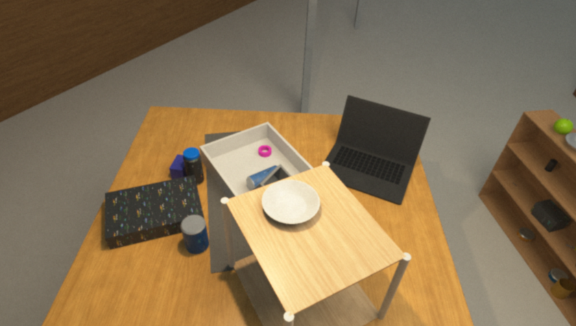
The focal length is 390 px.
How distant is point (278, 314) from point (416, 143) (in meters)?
0.827

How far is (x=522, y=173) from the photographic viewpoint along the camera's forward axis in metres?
2.324

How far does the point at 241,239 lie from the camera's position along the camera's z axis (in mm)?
1257

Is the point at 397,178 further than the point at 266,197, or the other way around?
the point at 397,178

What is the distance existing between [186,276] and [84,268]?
0.309 metres

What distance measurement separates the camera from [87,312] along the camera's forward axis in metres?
1.066

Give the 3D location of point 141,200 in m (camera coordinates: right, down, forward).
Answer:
(-0.484, 0.122, 1.288)

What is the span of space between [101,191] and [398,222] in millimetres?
1866

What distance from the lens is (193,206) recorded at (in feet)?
4.179

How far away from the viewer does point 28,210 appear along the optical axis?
7.486 ft

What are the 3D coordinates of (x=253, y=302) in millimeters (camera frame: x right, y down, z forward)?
(-97, 391, 1096)

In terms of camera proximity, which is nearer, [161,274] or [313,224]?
[313,224]

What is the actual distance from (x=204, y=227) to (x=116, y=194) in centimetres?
36.3

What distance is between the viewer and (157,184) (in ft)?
4.394

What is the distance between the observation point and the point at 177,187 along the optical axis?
4.374 feet

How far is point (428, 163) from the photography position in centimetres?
270.2

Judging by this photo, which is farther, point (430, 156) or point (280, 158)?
point (430, 156)
